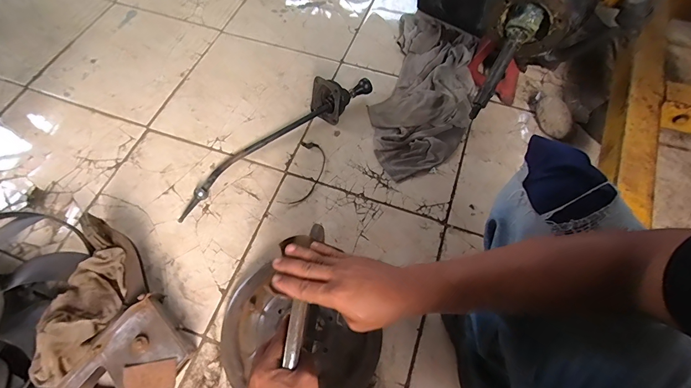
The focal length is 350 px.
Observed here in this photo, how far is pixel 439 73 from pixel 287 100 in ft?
1.366

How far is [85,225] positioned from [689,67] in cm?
145.0

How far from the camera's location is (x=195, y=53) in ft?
3.313

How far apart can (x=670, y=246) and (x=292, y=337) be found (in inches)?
14.23

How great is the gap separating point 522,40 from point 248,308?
734mm

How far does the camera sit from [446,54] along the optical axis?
0.941 metres

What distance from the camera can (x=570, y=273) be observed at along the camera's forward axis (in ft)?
1.009

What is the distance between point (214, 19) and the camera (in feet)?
3.517

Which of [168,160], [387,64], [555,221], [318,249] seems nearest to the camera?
[555,221]

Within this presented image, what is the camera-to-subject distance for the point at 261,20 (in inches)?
42.41

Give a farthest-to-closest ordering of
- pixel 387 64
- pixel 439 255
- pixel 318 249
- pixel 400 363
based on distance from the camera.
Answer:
1. pixel 387 64
2. pixel 439 255
3. pixel 400 363
4. pixel 318 249

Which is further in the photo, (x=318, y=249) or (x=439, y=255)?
(x=439, y=255)

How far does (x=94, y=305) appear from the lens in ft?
2.061

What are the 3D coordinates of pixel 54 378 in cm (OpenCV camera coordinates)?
(-47.2, 29.9, 56.3)

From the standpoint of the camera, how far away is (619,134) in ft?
2.213

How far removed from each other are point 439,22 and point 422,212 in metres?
0.622

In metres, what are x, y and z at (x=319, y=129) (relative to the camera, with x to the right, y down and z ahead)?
(-0.069, -0.171, 0.912)

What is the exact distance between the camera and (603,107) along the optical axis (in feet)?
2.783

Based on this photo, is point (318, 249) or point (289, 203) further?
point (289, 203)

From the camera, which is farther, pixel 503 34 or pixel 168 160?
pixel 168 160

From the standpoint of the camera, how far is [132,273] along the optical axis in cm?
67.8

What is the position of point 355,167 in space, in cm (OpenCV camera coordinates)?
(2.6, -6.7, 86.7)

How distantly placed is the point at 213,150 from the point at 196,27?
0.445 m
